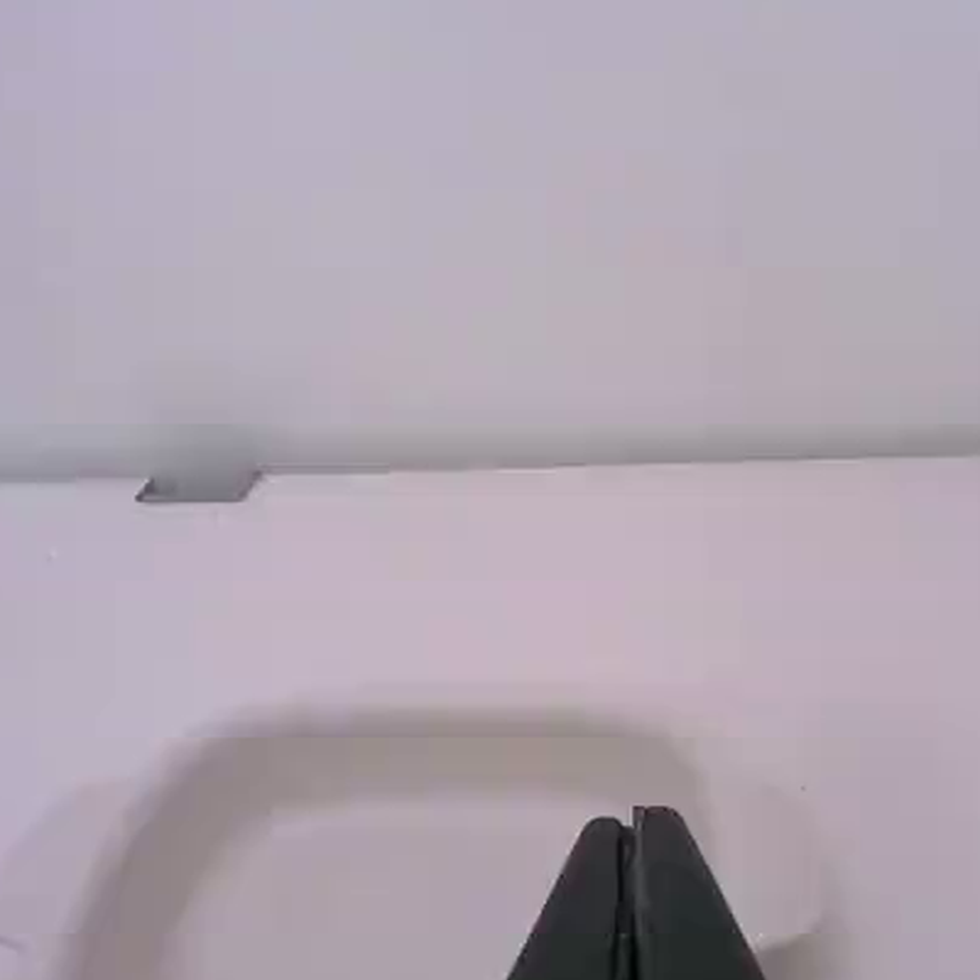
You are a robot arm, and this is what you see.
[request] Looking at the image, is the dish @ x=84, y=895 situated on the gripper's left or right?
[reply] Pretty sure it's left.
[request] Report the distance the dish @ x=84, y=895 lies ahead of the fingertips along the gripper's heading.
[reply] The dish @ x=84, y=895 is 13 cm ahead.
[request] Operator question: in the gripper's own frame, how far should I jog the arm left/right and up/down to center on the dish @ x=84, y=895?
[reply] Move the gripper 16 cm left and 15 cm down.
